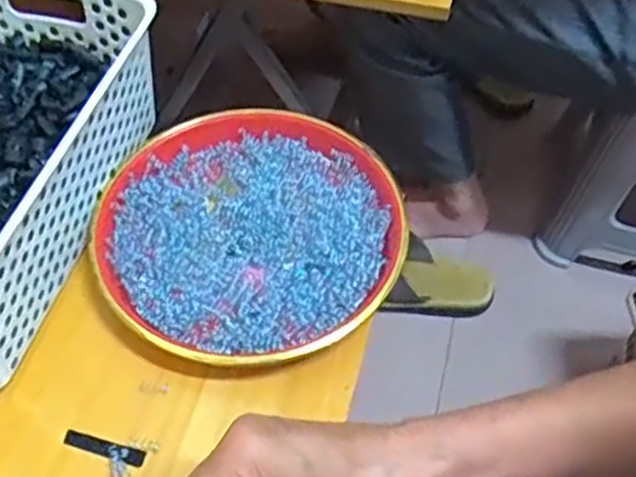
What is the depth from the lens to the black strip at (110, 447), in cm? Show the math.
Opposite edges: (65, 435), (144, 460)
Actual span across the view ~ 5.2 cm
Span in pixels = sqrt((144 - 65)**2 + (460 - 435)**2) = 83 px
Focal length ~ 720 px
Distance from the camera = focal length * actual span / span in pixels = 720 * 5.2 / 83 = 45.1 cm
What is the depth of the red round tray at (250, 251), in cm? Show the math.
Opposite edges: (88, 233), (409, 233)
Actual span across the view ~ 23.2 cm
Span in pixels = 409 - 88 = 321 px
Distance from the camera = focal length * actual span / span in pixels = 720 * 23.2 / 321 = 52.0 cm
